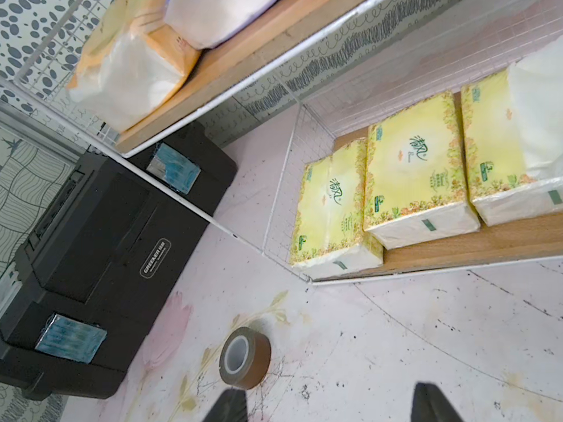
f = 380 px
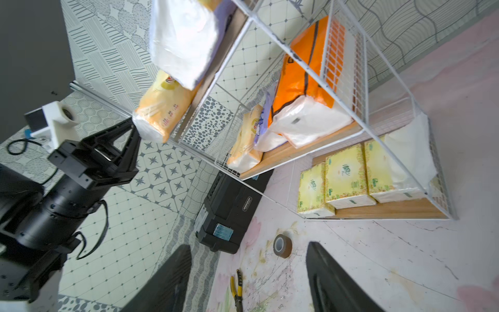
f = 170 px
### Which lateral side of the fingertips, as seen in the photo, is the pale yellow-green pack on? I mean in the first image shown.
Right

